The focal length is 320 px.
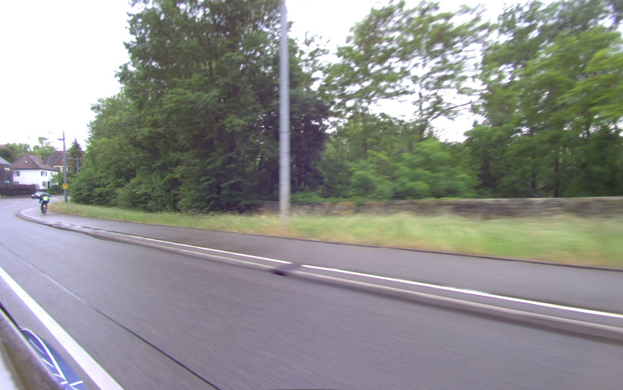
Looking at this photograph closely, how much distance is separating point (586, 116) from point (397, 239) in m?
16.6

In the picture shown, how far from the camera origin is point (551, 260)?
5.96m

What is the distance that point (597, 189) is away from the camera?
16907mm

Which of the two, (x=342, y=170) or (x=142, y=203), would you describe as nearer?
(x=342, y=170)

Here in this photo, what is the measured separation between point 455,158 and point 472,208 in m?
6.06

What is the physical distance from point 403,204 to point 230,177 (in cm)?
971

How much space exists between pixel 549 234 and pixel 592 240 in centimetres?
73

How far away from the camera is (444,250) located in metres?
7.29

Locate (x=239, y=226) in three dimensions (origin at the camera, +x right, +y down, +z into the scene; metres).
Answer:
(-2.62, 1.25, 12.70)

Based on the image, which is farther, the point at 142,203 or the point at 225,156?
the point at 142,203

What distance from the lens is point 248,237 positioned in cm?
1114

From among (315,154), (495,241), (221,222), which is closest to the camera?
(495,241)

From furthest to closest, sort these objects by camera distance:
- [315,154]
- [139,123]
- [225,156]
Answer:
[139,123] → [315,154] → [225,156]

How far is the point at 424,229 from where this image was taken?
8429mm

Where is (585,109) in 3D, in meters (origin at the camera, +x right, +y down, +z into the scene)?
(14.60, -4.29, 16.98)

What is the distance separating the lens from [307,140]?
20261mm

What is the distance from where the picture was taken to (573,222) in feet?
26.2

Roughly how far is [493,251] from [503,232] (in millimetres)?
1353

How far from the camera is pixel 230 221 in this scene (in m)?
13.5

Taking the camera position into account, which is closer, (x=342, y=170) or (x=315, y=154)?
(x=315, y=154)

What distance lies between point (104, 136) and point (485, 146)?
144 ft

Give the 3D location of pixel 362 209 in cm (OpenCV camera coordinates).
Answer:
(249, 68, 1446)

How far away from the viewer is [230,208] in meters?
19.6
